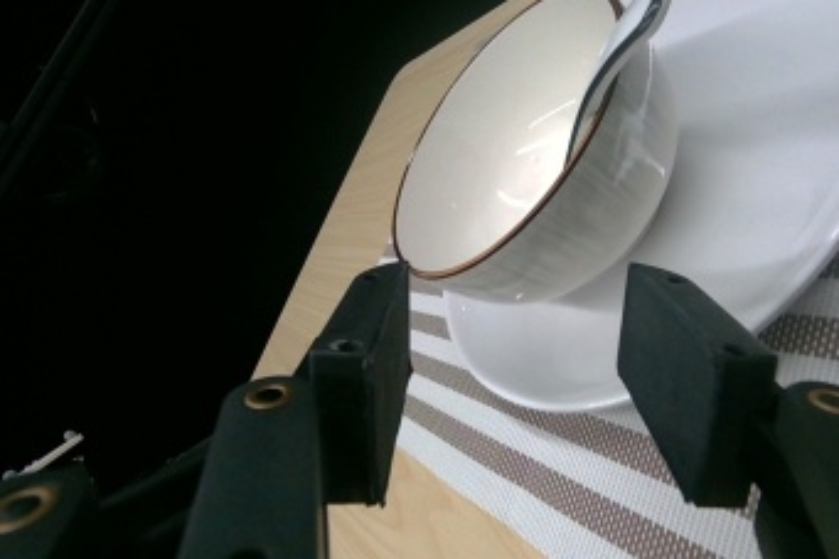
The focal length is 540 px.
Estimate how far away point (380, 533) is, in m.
0.259
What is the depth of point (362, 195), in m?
0.508
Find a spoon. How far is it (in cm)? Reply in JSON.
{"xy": [640, 20], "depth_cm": 11.1}
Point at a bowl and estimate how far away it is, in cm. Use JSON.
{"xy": [564, 208], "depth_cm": 14.5}
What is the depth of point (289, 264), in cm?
113.3
